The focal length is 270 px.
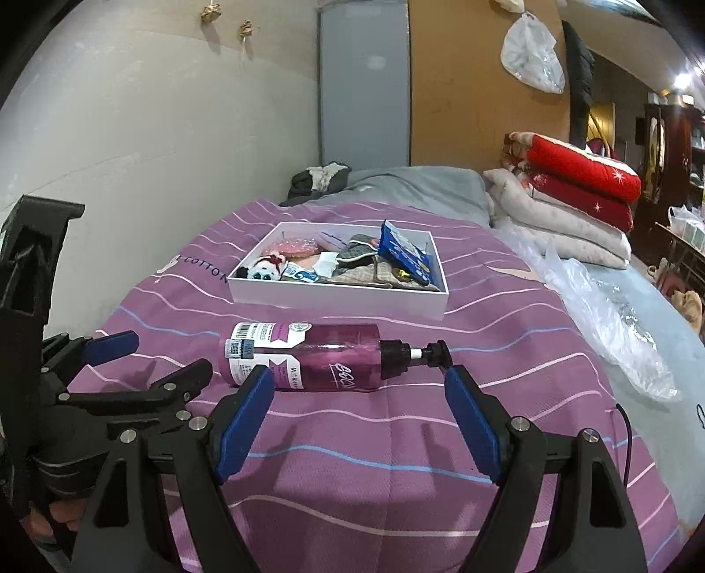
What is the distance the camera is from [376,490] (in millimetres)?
129

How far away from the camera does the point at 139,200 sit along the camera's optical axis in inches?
14.89

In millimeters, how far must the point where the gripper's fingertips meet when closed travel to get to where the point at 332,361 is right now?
77

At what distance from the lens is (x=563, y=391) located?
0.535 ft

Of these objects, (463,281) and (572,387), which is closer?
(572,387)

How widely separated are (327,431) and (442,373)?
11.2 centimetres

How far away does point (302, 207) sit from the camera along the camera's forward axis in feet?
1.82

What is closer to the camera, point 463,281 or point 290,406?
point 290,406

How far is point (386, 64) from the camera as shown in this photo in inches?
34.85

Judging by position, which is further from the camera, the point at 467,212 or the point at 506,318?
the point at 467,212

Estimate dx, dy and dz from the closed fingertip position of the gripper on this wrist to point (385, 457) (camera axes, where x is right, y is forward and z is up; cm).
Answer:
(1.7, 2.3, -6.8)

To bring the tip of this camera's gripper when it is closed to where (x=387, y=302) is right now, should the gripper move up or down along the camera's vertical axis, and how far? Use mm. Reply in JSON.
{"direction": "up", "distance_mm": 29}

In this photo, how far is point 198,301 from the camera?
29.0 cm

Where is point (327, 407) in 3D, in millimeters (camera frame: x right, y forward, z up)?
(-23, 192, -85)

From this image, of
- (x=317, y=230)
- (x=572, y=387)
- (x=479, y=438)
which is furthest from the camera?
(x=317, y=230)

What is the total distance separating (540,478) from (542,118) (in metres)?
1.39

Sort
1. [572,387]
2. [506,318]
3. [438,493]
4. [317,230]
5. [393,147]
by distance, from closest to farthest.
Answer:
[438,493] < [572,387] < [506,318] < [317,230] < [393,147]

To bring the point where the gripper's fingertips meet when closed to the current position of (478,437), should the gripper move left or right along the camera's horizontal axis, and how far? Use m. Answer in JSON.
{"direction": "right", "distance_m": 0.038}

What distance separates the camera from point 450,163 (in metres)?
1.06

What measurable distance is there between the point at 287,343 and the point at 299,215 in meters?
0.37

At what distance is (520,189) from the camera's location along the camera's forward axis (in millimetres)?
669

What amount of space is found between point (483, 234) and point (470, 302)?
0.731 ft

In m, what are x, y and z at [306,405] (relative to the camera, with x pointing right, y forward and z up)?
(-0.039, 0.193, -0.084)

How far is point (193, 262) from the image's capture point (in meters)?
0.34

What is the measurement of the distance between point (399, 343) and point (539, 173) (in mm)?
761

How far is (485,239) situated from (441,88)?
0.93 m

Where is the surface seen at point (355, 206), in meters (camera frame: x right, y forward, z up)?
(-0.005, 0.562, 0.191)
